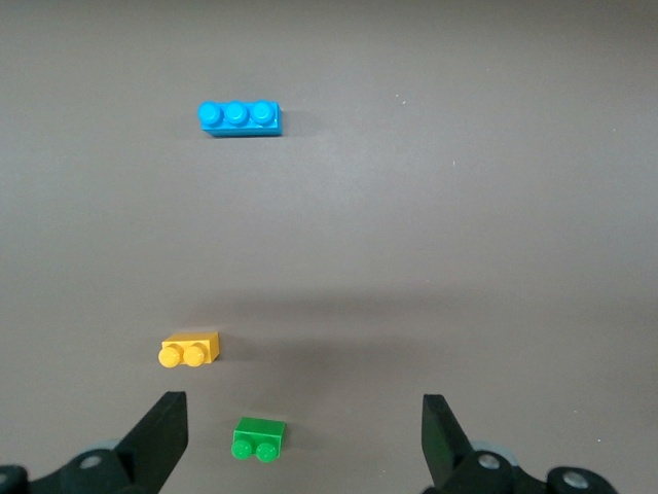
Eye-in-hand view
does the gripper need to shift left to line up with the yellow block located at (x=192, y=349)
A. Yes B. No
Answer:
A
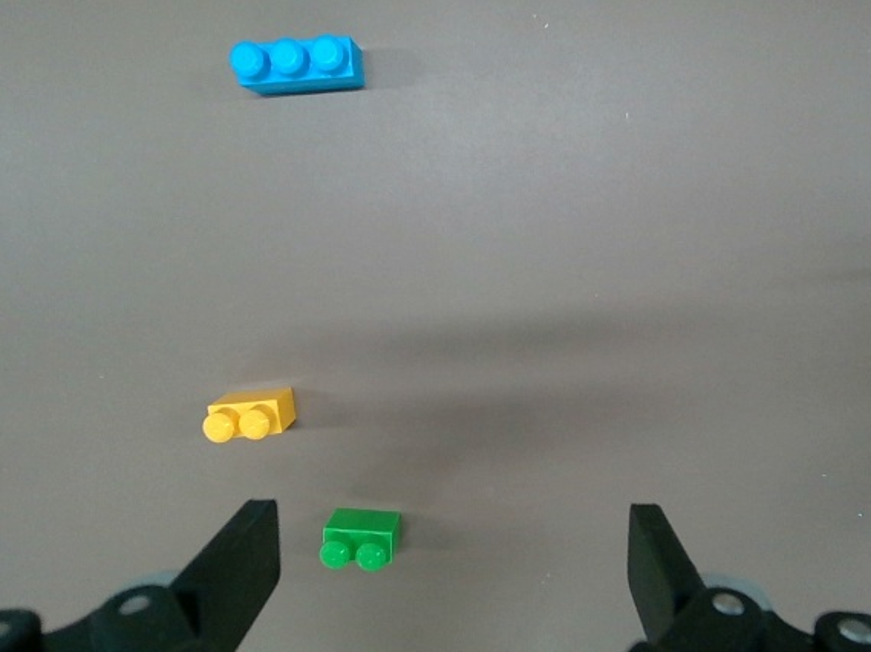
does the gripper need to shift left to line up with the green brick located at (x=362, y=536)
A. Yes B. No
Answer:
A
